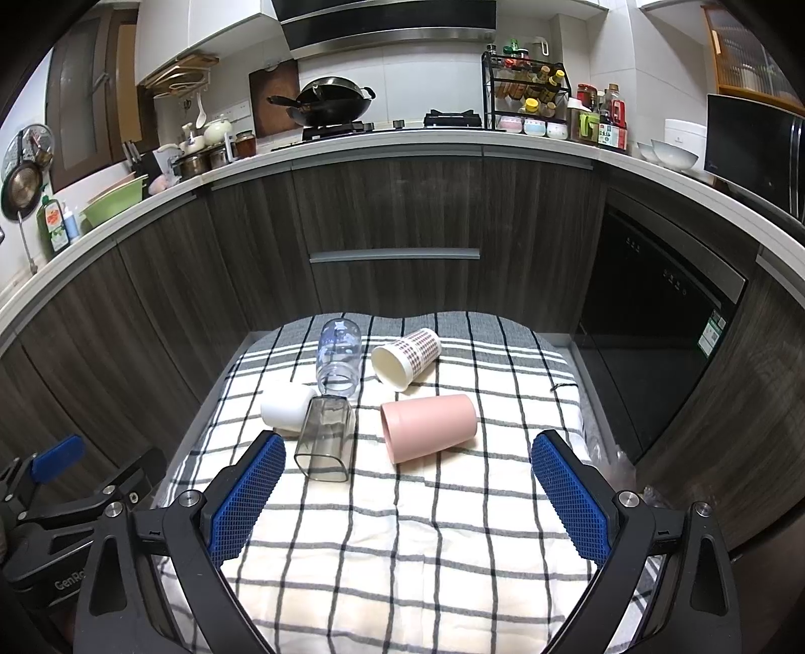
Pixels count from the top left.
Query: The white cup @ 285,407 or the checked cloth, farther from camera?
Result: white cup
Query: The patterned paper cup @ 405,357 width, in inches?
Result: 2.4
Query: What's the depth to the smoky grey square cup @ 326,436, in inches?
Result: 13.0
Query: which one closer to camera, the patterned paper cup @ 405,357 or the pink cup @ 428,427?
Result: pink cup
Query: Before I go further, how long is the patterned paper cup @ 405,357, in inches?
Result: 4.2
